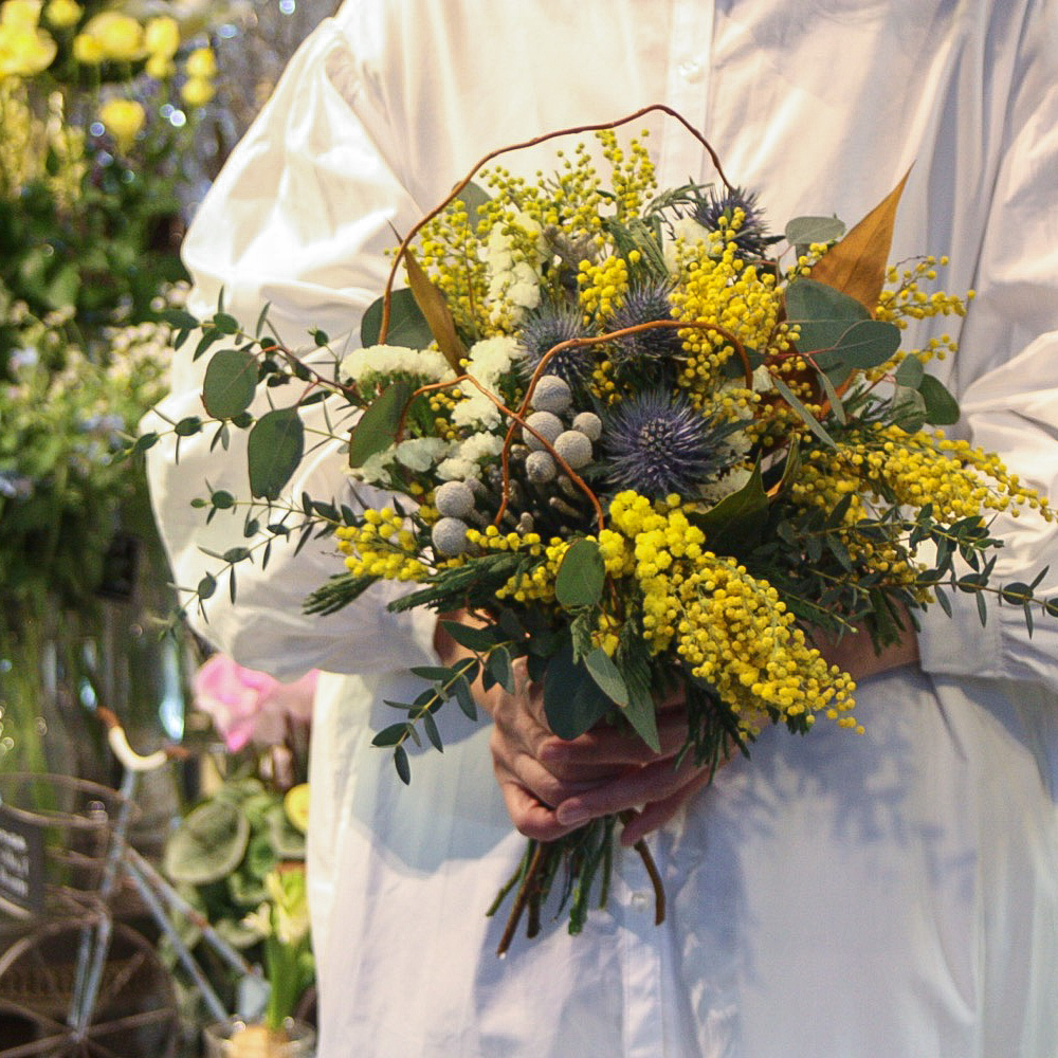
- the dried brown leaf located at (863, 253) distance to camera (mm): 1035
